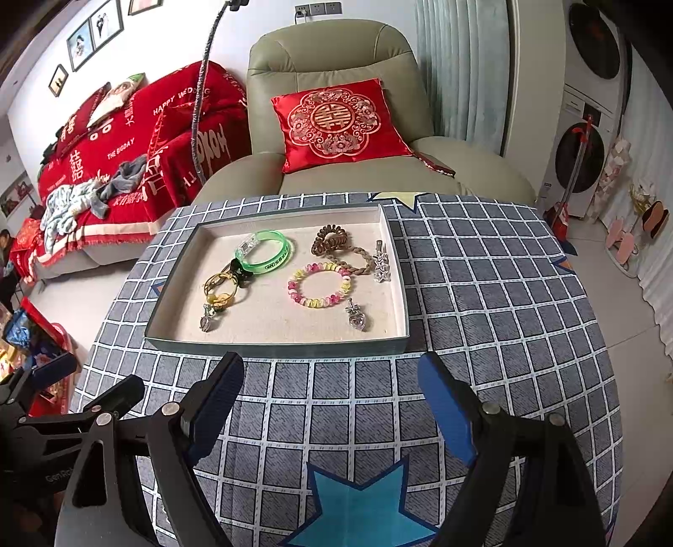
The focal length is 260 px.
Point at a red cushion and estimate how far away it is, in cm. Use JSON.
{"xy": [337, 124], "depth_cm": 72.1}
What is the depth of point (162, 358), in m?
0.262
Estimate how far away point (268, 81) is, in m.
0.796
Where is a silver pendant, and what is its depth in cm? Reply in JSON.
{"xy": [356, 318], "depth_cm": 26.8}
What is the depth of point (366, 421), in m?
0.204
